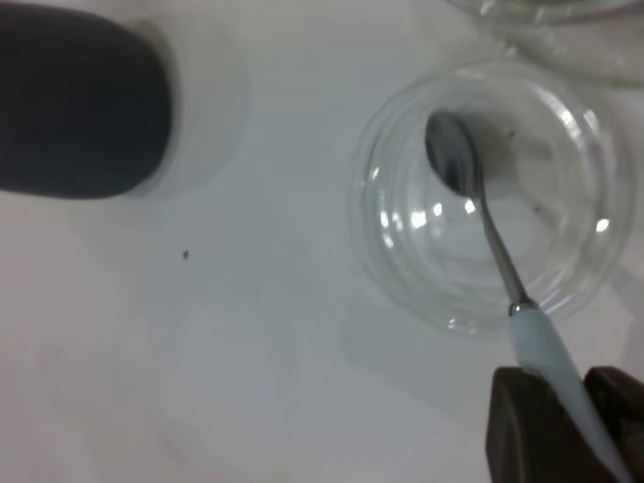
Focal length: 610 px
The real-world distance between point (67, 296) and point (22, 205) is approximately 3.3 in.
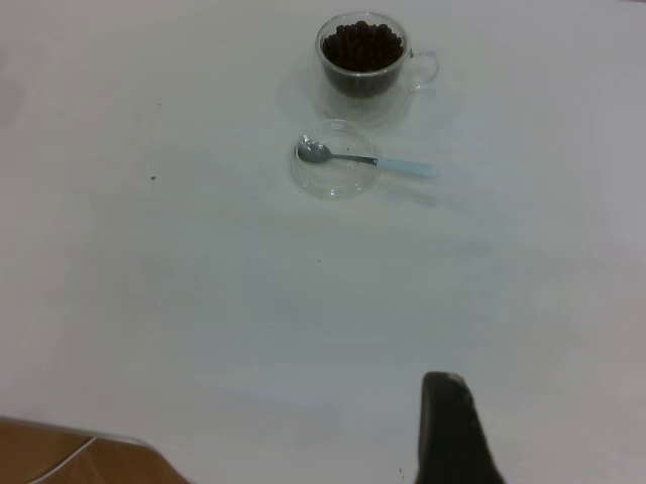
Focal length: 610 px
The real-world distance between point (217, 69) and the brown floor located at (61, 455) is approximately 15.9 in.
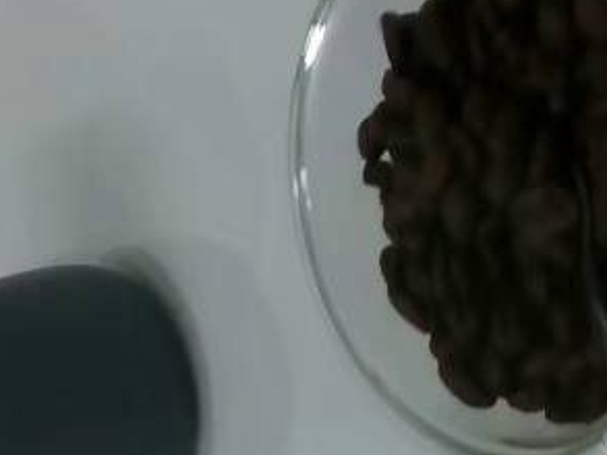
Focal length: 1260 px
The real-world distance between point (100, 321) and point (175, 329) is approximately 1.2 in.
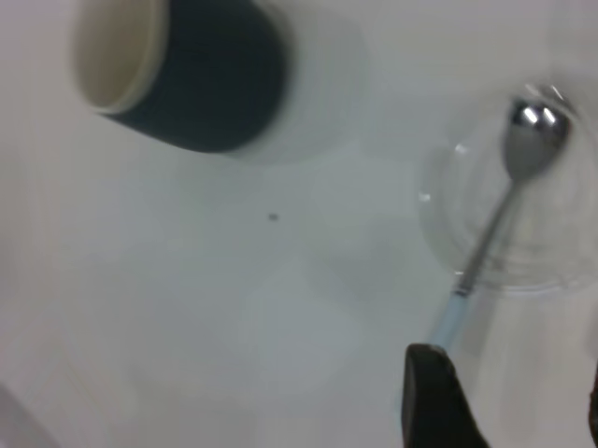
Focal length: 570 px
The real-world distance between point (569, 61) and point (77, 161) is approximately 14.4 in.
